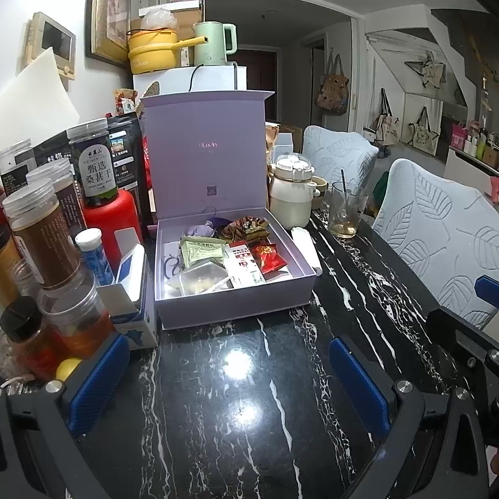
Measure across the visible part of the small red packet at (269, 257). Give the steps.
Real size ≈ 5.1 cm
Opposite edges: (263, 244), (275, 270)
Size in pixels = √((275 − 263)² + (270 − 244)²) = 29 px
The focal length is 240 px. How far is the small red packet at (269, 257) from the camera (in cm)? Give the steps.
Distance from the camera = focal length × real size / size in pixels = 240 × 5.1 / 29 = 42.2 cm
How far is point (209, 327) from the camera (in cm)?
32.8
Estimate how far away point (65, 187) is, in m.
0.219
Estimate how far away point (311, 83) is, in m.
2.372
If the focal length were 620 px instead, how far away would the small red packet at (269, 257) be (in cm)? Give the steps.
Distance from the camera = focal length × real size / size in pixels = 620 × 5.1 / 29 = 109.0 cm
